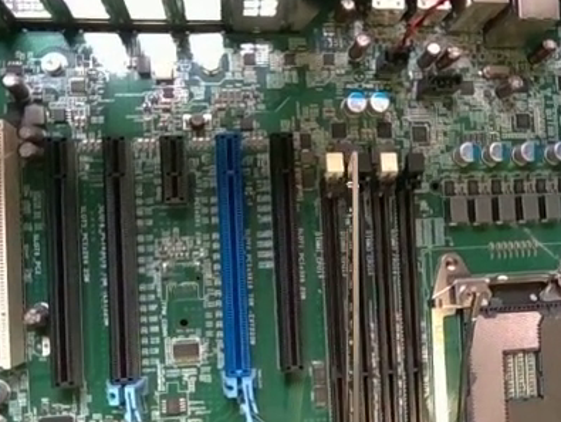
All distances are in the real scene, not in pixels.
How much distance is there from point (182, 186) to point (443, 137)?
10.7 centimetres

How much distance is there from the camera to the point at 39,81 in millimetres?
217

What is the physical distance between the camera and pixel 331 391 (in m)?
0.213

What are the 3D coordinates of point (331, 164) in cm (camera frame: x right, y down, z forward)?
(1.9, -1.7, 20.4)

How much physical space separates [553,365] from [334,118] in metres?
0.136

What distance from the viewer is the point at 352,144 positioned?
0.225m

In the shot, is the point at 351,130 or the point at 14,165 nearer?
the point at 14,165

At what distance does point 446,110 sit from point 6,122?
16.7cm

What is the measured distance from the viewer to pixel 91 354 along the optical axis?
20.8 cm

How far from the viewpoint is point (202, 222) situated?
217 mm

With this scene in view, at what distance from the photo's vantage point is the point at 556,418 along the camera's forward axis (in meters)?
0.219

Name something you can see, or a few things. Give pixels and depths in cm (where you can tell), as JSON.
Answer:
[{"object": "ram", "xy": [354, 310]}, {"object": "empty CPU socket", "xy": [527, 368], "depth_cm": 22.2}]

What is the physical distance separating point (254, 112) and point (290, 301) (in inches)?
2.96

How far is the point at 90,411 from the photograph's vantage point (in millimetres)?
206

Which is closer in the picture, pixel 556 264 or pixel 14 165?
pixel 14 165

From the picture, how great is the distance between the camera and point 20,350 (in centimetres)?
20.1

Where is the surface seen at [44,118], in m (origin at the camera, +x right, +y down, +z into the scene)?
(-0.087, -0.034, 0.214)
